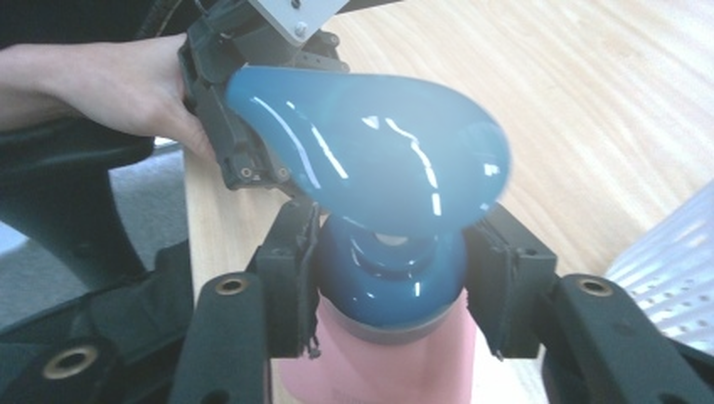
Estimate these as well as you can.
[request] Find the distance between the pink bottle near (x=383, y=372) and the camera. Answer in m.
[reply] 0.091 metres
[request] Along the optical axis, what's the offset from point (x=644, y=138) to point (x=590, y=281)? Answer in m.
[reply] -0.206 metres
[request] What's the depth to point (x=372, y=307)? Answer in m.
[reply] 0.079 metres
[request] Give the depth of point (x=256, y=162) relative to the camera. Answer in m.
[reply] 0.202 metres
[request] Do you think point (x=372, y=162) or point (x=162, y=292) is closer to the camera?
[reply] Point (x=372, y=162)
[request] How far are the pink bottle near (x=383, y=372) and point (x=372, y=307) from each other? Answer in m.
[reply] 0.023 metres
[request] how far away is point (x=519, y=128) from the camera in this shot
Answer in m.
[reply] 0.285 metres
